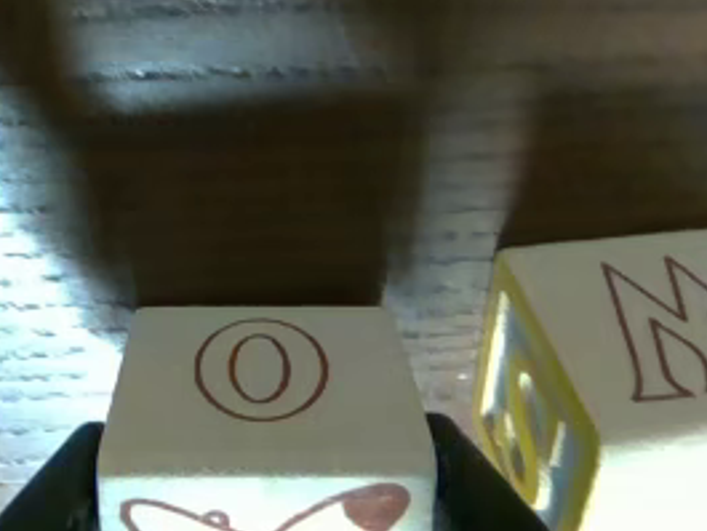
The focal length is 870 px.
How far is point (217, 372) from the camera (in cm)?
8.8
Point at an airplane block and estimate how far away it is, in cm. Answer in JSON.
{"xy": [268, 460], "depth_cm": 7.8}
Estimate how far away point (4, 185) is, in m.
0.095
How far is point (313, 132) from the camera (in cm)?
9.5
